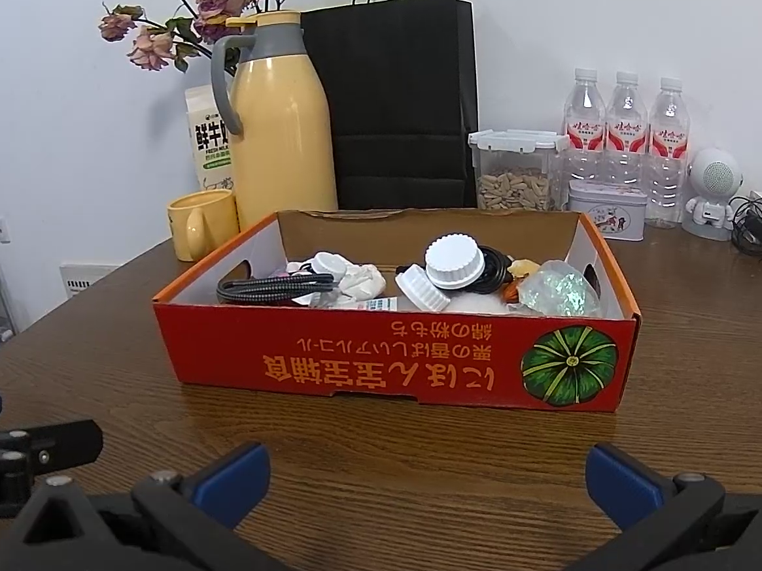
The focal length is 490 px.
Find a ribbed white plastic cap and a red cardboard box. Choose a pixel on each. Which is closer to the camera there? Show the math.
Ribbed white plastic cap: at (455, 262), depth ~ 33.1 cm
Red cardboard box: at (448, 359), depth ~ 29.7 cm
Depths: 29.7 < 33.1
Closer: red cardboard box
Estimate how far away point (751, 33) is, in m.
0.51
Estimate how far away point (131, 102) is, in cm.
84.0
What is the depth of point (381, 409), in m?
0.32
